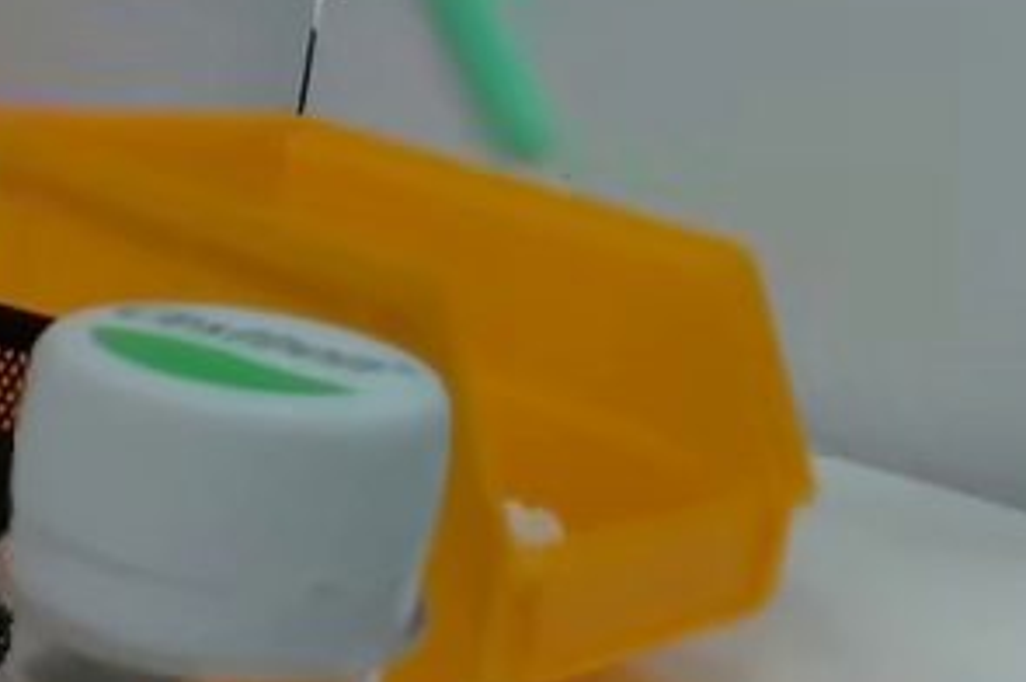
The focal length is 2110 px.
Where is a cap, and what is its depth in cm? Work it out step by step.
Position in the image: (224, 471)
Endpoints: (17, 470), (435, 512)
Size in pixels = sqrt((435 - 17)^2 + (512 - 470)^2) = 420 px
Actual size: about 2.9 cm
Depth = focal length * actual size / size in pixels = 2110 * 2.9 / 420 = 14.6 cm
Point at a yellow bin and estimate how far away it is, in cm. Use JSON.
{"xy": [603, 349], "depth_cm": 64.0}
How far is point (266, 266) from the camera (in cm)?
51.2
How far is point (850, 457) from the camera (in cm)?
92.1
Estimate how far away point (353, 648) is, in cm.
14.5
